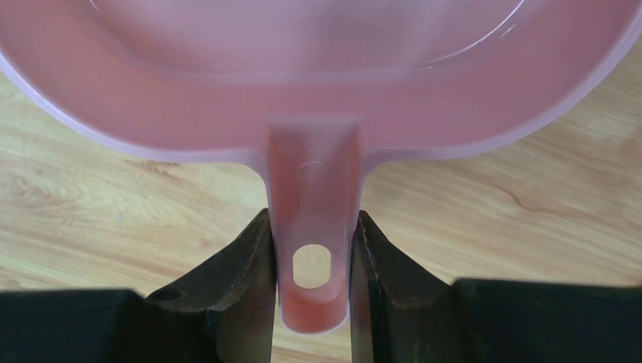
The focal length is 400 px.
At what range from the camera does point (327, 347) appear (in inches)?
10.70

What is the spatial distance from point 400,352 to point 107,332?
0.038 m

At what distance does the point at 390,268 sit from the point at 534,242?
13.6cm

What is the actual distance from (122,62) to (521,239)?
0.603 feet

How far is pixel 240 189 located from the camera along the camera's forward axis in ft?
0.565

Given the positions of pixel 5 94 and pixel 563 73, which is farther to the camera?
pixel 5 94

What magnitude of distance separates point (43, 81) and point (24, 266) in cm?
18.2

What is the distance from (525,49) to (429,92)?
0.027 metres

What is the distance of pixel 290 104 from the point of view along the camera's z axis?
0.362 feet

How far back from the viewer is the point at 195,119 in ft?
0.343

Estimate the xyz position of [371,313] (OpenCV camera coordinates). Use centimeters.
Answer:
(0.9, 2.3, 6.9)

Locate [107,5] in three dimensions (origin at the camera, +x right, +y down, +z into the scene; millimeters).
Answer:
(-57, -47, 103)

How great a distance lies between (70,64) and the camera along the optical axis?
0.301ft

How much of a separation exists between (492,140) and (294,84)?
0.056m

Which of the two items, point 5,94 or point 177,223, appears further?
point 177,223

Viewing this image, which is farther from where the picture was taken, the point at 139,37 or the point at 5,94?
the point at 5,94

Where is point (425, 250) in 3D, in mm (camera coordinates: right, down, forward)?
(52, 34, 198)

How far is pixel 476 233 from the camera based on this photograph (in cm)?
18.9

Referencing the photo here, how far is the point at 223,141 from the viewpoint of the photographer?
100 millimetres

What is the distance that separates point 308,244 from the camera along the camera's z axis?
12.1 cm

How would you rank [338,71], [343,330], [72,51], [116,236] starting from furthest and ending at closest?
[343,330], [116,236], [338,71], [72,51]

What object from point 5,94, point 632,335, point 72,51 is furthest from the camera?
point 5,94

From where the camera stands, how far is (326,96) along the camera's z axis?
0.113 metres
